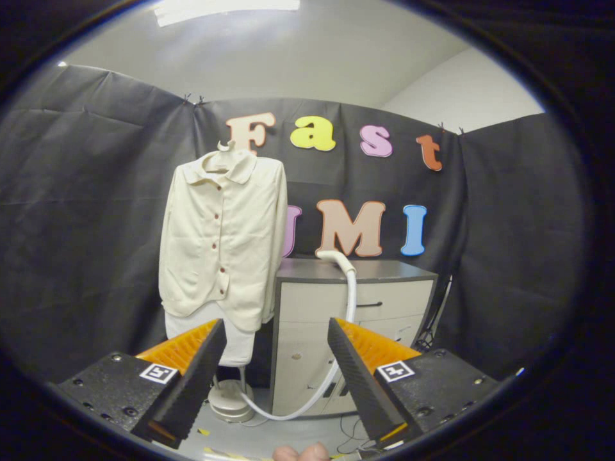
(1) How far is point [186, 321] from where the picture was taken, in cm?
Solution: 53.7 centimetres, roughly.
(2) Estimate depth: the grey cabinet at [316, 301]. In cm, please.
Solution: Maybe 56.0 centimetres.
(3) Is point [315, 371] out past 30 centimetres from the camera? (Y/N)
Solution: Y.
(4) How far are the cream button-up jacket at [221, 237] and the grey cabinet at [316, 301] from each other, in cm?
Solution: I'd say 34.6 centimetres.
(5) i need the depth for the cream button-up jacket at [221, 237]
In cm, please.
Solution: The cream button-up jacket at [221, 237] sits about 58.0 centimetres away.
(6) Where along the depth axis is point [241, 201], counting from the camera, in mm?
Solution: It's 597 millimetres away.
